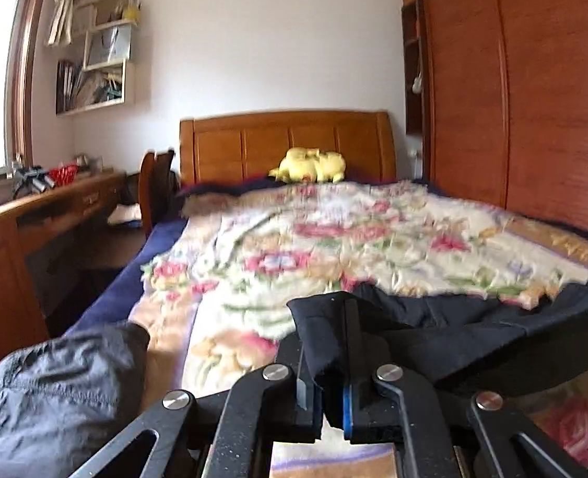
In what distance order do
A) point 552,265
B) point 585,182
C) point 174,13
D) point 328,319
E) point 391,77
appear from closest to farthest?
1. point 328,319
2. point 552,265
3. point 585,182
4. point 174,13
5. point 391,77

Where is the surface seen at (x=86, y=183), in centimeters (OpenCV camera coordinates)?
(-109.2, -27.6, 142.2)

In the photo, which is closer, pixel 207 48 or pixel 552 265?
pixel 552 265

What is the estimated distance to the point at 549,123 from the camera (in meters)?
0.91

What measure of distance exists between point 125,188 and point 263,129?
95.2 cm

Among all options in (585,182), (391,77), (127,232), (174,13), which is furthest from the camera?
(391,77)

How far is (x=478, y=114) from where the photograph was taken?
1330mm

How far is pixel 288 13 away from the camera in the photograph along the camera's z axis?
71.11 inches

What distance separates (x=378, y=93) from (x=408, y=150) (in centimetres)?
47.5

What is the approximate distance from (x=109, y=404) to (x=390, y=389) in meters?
0.39

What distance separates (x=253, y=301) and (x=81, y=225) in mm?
1267

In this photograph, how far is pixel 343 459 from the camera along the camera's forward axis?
0.28 m

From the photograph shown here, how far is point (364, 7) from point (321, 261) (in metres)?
2.02

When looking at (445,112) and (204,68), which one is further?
(204,68)

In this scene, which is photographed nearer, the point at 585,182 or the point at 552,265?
the point at 552,265

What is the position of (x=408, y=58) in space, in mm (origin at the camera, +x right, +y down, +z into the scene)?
(786, -1298, 1946)

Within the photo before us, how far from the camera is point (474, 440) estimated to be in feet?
0.19

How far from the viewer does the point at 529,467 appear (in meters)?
0.04

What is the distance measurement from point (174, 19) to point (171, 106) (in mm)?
633

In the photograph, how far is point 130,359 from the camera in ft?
1.34

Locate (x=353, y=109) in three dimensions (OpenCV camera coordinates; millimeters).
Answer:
(395, -890, 2068)

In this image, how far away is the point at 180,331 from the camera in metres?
0.57

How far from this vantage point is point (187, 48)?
5.850ft
